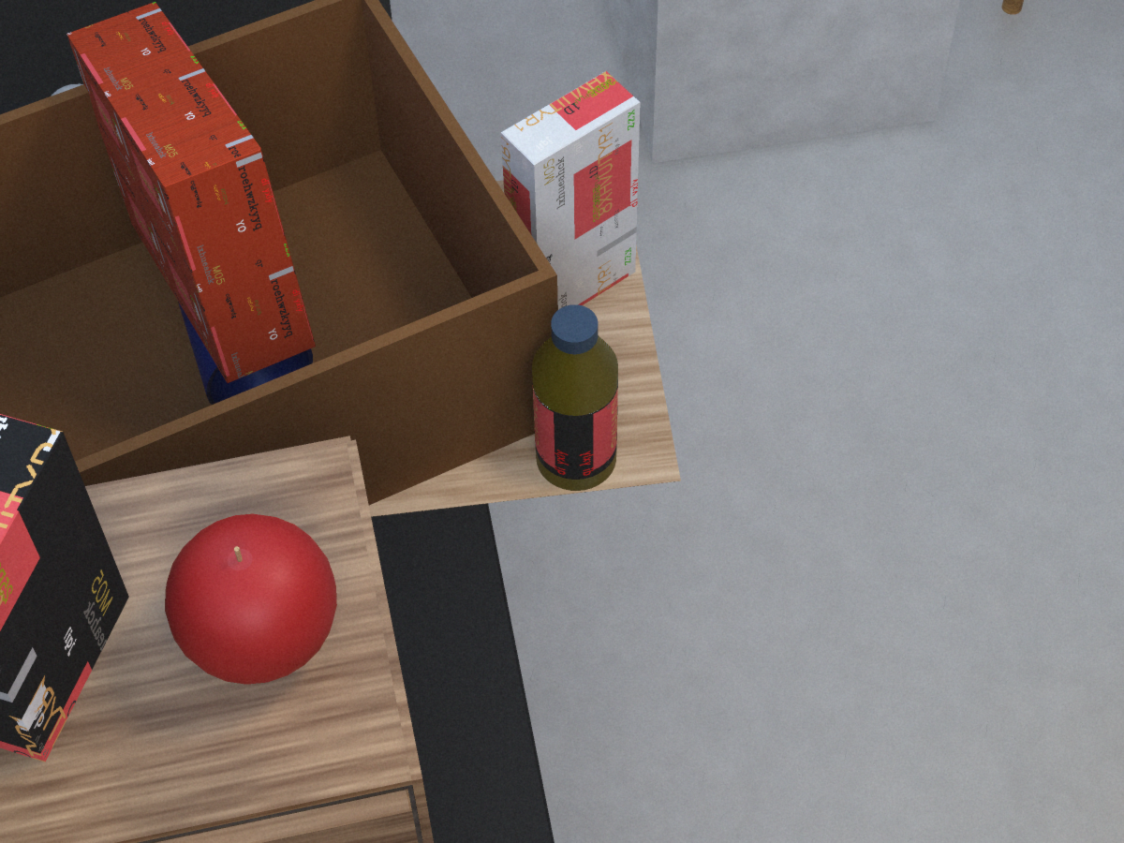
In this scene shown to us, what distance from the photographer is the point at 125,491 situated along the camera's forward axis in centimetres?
105.7

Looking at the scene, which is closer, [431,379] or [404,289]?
[431,379]

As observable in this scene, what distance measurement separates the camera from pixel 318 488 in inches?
41.58

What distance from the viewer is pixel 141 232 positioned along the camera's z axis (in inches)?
56.08

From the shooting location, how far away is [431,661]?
131.9cm

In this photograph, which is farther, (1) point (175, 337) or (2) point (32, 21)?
(2) point (32, 21)

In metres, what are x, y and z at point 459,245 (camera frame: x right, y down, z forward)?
(-0.075, -0.128, 1.452)

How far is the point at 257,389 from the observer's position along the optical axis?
123.4 centimetres

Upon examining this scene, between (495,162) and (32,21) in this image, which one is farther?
(495,162)

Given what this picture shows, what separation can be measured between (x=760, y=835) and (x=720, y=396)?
0.57m

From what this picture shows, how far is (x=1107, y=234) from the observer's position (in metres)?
2.60

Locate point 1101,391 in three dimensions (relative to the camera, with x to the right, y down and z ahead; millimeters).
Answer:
(665, -36, 2461)

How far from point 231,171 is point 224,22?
0.71 m

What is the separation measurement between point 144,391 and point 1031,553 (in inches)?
49.15

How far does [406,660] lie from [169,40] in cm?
44.0

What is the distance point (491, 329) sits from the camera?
1.29 metres

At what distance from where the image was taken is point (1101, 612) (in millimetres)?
2292
